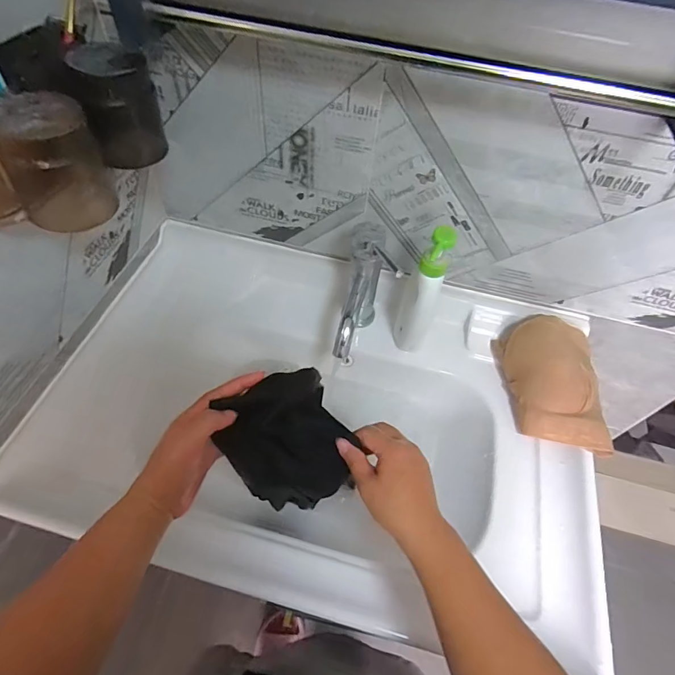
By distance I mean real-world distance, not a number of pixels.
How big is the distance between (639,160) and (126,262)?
0.69 m

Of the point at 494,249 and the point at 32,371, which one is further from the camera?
the point at 494,249

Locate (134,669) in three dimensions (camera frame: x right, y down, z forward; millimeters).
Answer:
(-501, 822, 1041)

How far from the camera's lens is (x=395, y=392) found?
0.71m

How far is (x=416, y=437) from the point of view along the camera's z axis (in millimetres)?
667

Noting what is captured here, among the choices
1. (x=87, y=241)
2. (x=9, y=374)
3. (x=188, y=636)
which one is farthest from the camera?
(x=188, y=636)

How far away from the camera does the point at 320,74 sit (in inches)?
18.76

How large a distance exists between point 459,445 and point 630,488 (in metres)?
1.21

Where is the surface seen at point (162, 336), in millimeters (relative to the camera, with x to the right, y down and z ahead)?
(-271, -1, 652)

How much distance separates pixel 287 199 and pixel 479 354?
380 mm

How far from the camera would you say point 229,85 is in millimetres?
515

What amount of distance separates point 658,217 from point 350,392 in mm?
489

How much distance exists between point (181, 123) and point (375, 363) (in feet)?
1.51

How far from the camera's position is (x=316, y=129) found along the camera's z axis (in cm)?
53.0

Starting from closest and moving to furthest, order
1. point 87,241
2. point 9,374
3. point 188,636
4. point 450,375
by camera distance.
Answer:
1. point 9,374
2. point 87,241
3. point 450,375
4. point 188,636

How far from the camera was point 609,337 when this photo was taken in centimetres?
67.6

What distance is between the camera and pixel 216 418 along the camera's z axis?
1.230ft

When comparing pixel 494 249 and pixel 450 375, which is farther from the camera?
pixel 450 375

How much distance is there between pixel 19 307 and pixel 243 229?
33.1 cm

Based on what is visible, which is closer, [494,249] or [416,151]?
[416,151]

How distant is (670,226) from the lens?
20.16 inches

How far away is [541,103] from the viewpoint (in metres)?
0.44

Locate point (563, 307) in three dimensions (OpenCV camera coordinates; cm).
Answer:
(35.2, -4.6, 65.6)
